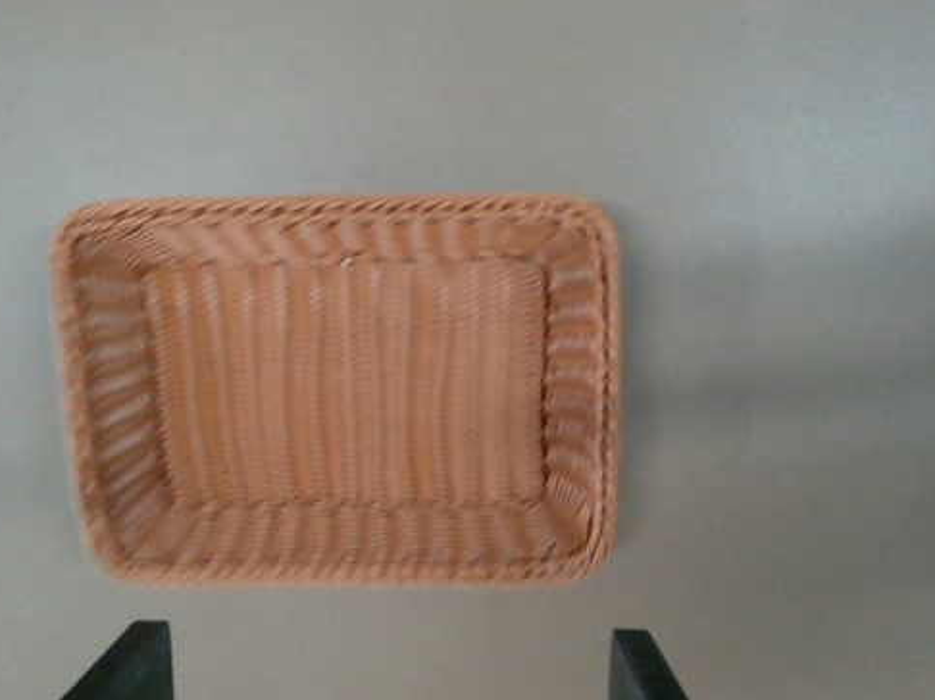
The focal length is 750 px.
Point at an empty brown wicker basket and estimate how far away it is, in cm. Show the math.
Position in the image: (337, 214)
Edge pixels: (64, 390), (616, 390)
Apparent size = 616 - 64 = 552 px
Physical size ~ 34.2 cm
Depth = focal length * physical size / apparent size = 750 * 34.2 / 552 = 46.5 cm
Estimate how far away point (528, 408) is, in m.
0.52
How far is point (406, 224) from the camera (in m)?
0.46
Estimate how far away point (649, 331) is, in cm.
51.7
